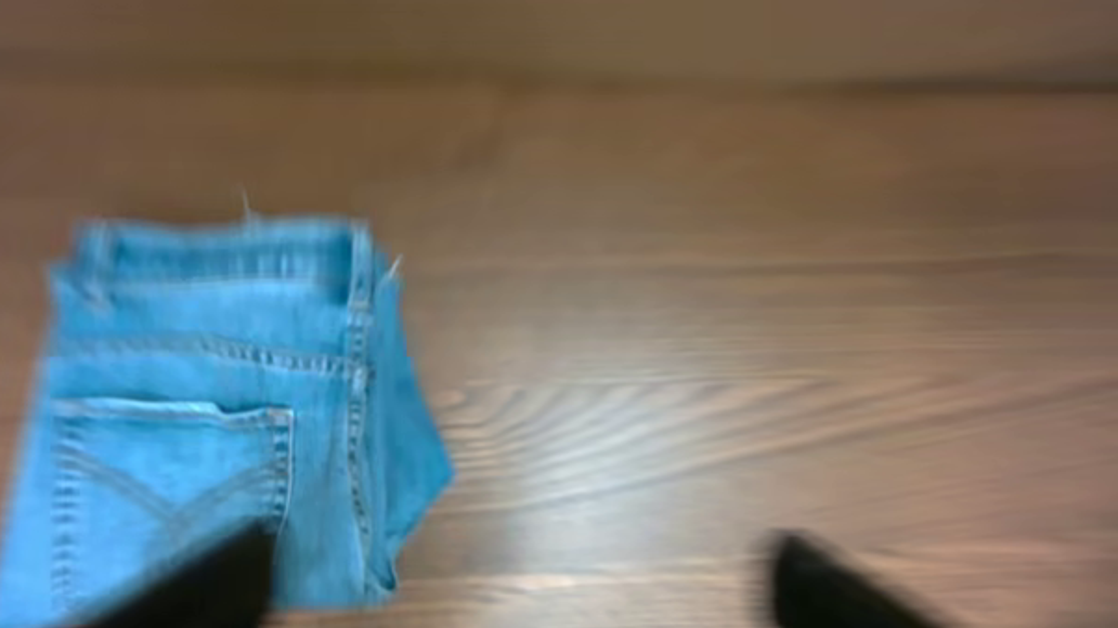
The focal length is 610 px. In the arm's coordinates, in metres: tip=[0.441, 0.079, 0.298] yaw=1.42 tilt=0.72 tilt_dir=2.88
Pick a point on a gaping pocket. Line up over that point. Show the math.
Gaping pocket: pixel (173, 467)
Spot straight below the gripper: (476, 506)
Error right in the image ≈ -0.180 m
Error up in the image ≈ 0.020 m
Image right, in the arm's axes = (cos(yaw), sin(yaw)) = (cos(1.42), sin(1.42)) = (0.150, 0.989)
Image up, in the arm's axes = (-sin(yaw), cos(yaw)) = (-0.989, 0.150)
Move = error right × image right + error up × image up = -0.180 × (0.150, 0.989) + 0.020 × (-0.989, 0.150) = (-0.047, -0.175) m
Target = tip + move = (0.441, 0.079) + (-0.047, -0.175) = (0.394, -0.096) m
Length of the move = √((-0.047)² + (-0.175)²) = 0.181 m
Lined up before moving (within 0.02 m)? 0.181 ≥ 0.02, so no
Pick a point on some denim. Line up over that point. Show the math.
Denim: pixel (231, 415)
Spot straight below the gripper: (476, 506)
Error right in the image ≈ -0.147 m
Error up in the image ≈ 0.050 m
Image right, in the arm's axes = (cos(yaw), sin(yaw)) = (cos(1.42), sin(1.42)) = (0.150, 0.989)
Image up, in the arm's axes = (-sin(yaw), cos(yaw)) = (-0.989, 0.150)
Move = error right × image right + error up × image up = -0.147 × (0.150, 0.989) + 0.050 × (-0.989, 0.150) = (-0.071, -0.138) m
Target = tip + move = (0.441, 0.079) + (-0.071, -0.138) = (0.370, -0.059) m
Length of the move = √((-0.071)² + (-0.138)²) = 0.155 m
Lined up before moving (within 0.02 m)? 0.155 ≥ 0.02, so no
